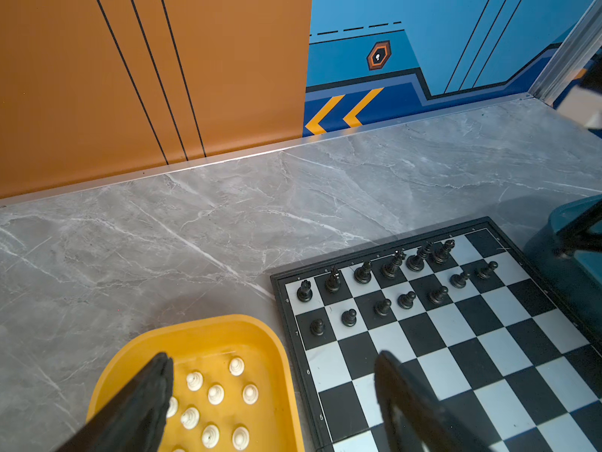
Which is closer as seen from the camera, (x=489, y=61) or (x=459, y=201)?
(x=459, y=201)

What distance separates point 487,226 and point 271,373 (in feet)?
1.109

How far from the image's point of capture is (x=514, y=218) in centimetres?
41.4

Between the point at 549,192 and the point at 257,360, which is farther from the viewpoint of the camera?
the point at 549,192

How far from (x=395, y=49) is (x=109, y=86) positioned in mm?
474

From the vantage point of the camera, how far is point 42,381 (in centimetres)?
24.3

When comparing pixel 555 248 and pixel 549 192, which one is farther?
pixel 549 192

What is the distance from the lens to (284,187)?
421 millimetres

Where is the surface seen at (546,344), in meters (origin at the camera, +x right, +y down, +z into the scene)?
(0.250, 0.113, 0.292)

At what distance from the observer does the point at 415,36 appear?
0.463 m

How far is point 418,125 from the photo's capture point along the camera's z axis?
0.538 meters

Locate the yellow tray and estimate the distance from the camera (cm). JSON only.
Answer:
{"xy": [275, 341], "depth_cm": 22.5}

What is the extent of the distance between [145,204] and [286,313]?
282 mm

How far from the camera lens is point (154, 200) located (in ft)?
1.273

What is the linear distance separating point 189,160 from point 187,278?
9.91 inches

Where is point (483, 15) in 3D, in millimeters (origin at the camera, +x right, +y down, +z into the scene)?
(319, -348, 481)

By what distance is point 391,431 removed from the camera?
0.088 m

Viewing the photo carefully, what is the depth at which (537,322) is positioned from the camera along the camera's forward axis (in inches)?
11.99
